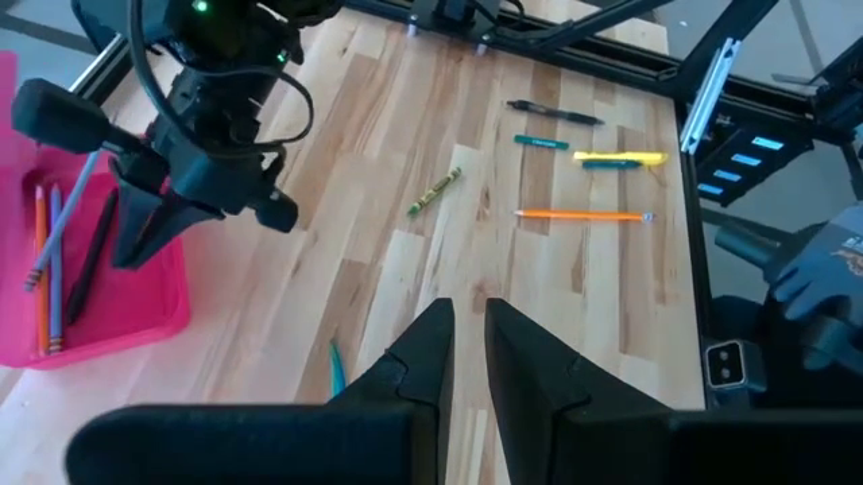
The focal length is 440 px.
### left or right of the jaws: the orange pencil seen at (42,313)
left

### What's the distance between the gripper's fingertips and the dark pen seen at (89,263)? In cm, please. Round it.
around 45 centimeters

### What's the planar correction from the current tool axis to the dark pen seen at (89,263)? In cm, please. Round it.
left: 34 centimeters, down: 10 centimeters

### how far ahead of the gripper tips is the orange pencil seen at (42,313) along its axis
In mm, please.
around 239 millimeters

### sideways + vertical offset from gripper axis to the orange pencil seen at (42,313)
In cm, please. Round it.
left: 36 centimeters, down: 13 centimeters

